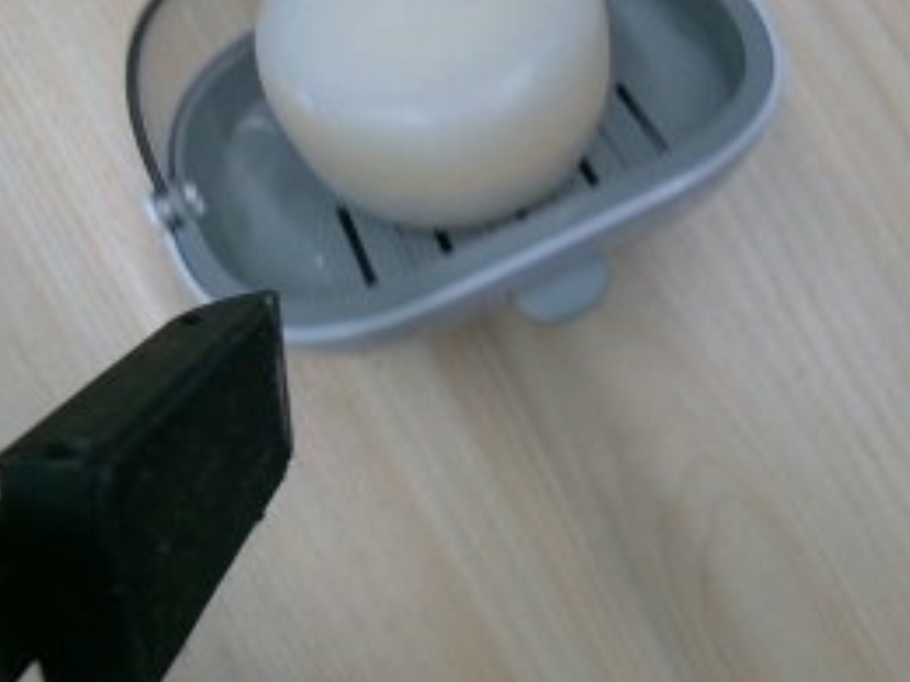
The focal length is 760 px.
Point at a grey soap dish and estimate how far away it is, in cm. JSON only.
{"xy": [236, 225], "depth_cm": 16.5}
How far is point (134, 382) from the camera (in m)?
0.070
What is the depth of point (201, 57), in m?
0.195
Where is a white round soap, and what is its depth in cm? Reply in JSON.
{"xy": [432, 33], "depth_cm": 14.5}
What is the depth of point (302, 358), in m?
0.194
